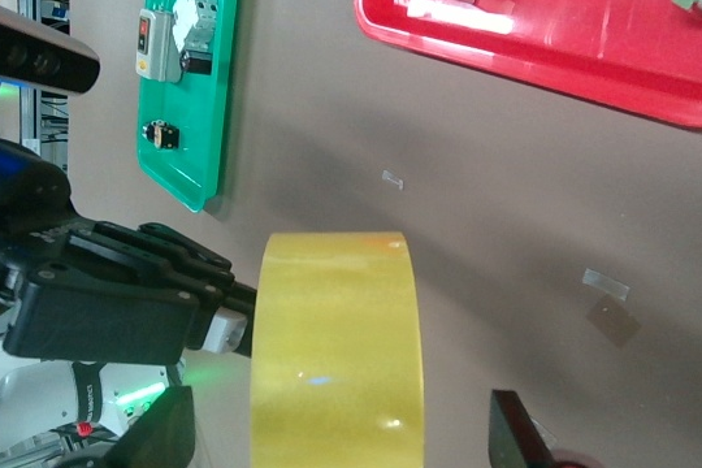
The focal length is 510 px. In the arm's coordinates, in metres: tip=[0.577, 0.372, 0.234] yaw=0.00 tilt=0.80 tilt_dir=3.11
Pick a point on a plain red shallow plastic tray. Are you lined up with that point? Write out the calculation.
Plain red shallow plastic tray: pixel (572, 26)
Going straight down, the gripper lands at: (347, 400)
Gap right in the picture: about -0.037 m (measured parallel to the ground, though from here the point appears right of the landing spot)
Gap up in the picture: about 0.170 m
Picture right, in the arm's axes = (cos(yaw), sin(yaw)) = (cos(0.00), sin(0.00)) = (1.000, 0.000)
Picture up, in the arm's axes = (-sin(yaw), cos(yaw)) = (0.000, 1.000)
Move = gap right * picture right + gap up * picture up = -0.037 * (1.000, 0.000) + 0.170 * (0.000, 1.000) = (-0.037, 0.170) m
New position = tip + move = (0.577, 0.372) + (-0.037, 0.170) = (0.540, 0.542) m
Distance to move = sqrt((-0.037)^2 + 0.170^2) = 0.174 m
Lined up (within 0.02 m)? 0.174 >= 0.02, so no
